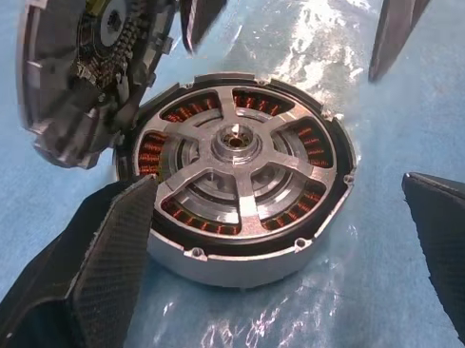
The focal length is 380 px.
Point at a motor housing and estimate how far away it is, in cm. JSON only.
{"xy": [242, 250], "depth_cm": 12.2}
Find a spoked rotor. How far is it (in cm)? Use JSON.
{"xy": [236, 155], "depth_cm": 14.0}
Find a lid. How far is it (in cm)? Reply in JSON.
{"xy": [90, 36], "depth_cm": 10.5}
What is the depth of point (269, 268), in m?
0.125
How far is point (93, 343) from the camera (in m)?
0.063
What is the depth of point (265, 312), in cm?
13.5
